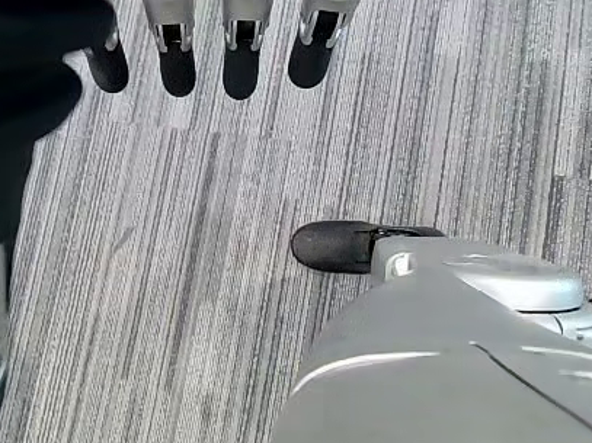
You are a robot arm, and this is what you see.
1. The surface at <262, 144> — depth? Report lengths in cm.
65.6 centimetres
2. Work out how far the surface at <262, 144> is from the surface at <255, 421>. Report lengths in cm.
38.2 centimetres
3. Distance, the surface at <434, 7> to the surface at <133, 417>? Report lengths in cm.
70.8 centimetres
4. Compared with the surface at <48, 350>, is the surface at <453, 382> closer to the camera? Reply YES or NO.
YES
5. From this vantage point, how far off is the surface at <138, 313>? Report lengths in cm.
65.9 centimetres
6. Any idea how far the surface at <48, 350> is from the surface at <453, 382>? Report lengths in cm.
69.0 centimetres
7. The surface at <434, 7> — depth? Report lengths in cm.
65.3 centimetres
8. what is distance of the surface at <255, 421> to the camera
Report lengths in cm.
64.1 centimetres
